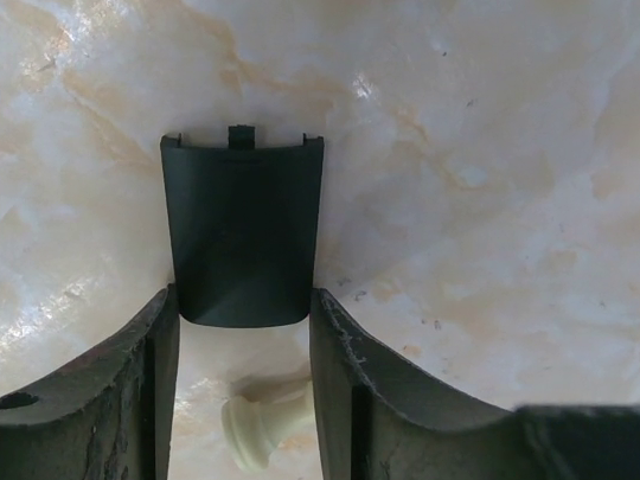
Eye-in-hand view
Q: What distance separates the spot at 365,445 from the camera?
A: Roughly 6.9 cm.
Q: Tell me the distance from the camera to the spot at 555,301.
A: Roughly 16.2 cm.
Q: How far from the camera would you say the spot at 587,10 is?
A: Roughly 11.4 cm.
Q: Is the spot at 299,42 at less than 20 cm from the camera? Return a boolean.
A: True
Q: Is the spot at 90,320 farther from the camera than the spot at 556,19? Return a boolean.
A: True
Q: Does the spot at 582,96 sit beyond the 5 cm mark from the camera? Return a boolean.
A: True
